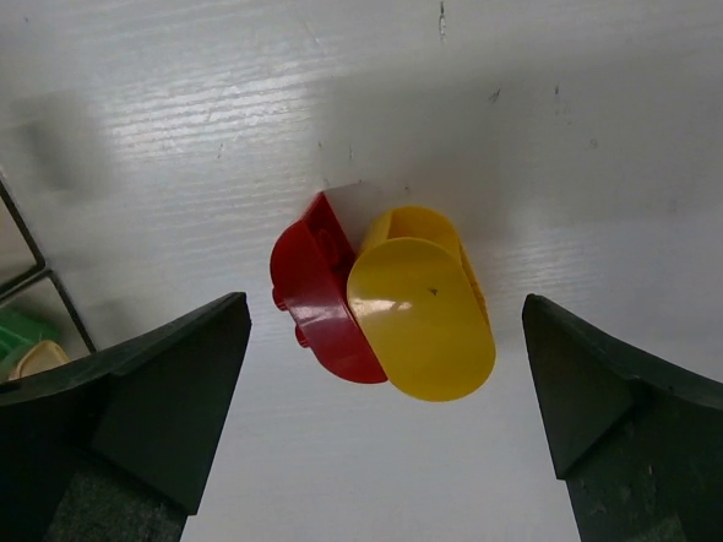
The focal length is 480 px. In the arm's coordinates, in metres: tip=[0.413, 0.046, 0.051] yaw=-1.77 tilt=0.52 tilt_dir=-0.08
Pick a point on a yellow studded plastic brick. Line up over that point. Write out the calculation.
Yellow studded plastic brick: pixel (414, 297)
Spot straight below the gripper: (384, 303)
Gap right in the image ≈ 0.010 m
Gap up in the image ≈ 0.002 m
Image right, in the arm's axes = (cos(yaw), sin(yaw)) = (cos(-1.77), sin(-1.77)) = (-0.198, -0.980)
Image up, in the arm's axes = (-sin(yaw), cos(yaw)) = (0.980, -0.198)
Move = gap right · image right + gap up · image up = 0.010 · (-0.198, -0.980) + 0.002 · (0.980, -0.198) = (0.000, -0.010) m
Target = tip + move = (0.413, 0.046) + (0.000, -0.010) = (0.413, 0.036) m
Length of the move = √(0.000² + (-0.010)²) = 0.010 m
Already lined up (within 0.02 m)? 0.010 < 0.02, so yes
